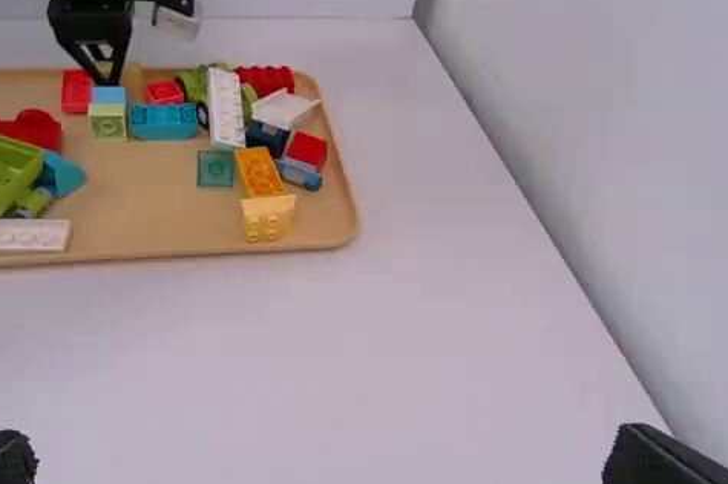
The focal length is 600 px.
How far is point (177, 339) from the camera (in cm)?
44.5
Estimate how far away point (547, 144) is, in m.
0.608
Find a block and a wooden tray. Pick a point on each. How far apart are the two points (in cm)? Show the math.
Block: pixel (268, 215), depth ≈ 50.0 cm
Wooden tray: pixel (140, 207), depth ≈ 52.7 cm
Difference in the image plane ≈ 11.6 cm
Depth difference = 52.7 - 50.0 = 2.7 cm
Total distance = √(difference in the image plane² + depth difference²) = √(11.6² + 2.7²) = 11.9 cm
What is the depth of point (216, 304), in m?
0.471
